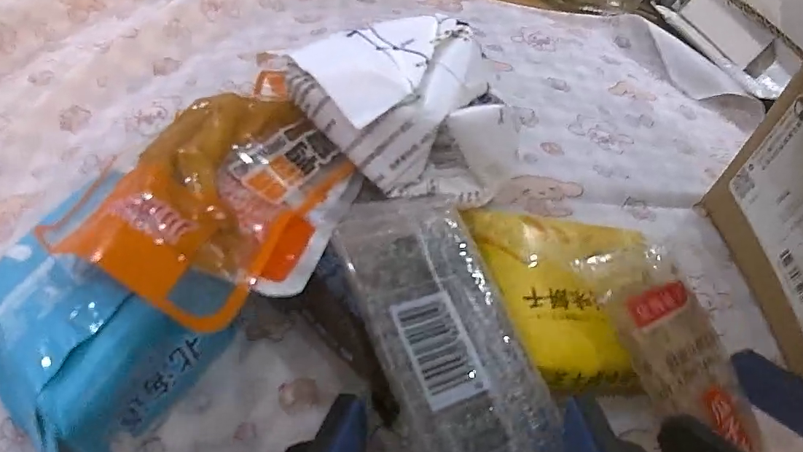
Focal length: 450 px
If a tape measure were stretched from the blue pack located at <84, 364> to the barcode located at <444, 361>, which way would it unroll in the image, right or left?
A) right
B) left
A)
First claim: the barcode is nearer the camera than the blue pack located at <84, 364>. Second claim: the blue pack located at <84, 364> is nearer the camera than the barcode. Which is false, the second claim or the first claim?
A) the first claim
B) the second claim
A)
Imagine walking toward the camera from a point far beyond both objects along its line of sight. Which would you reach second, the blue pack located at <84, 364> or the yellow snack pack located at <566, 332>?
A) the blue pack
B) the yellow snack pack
A)
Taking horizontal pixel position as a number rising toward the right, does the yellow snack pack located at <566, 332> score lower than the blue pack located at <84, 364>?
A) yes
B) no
B)
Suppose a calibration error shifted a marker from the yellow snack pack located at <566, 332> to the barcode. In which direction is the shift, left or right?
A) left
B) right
A)
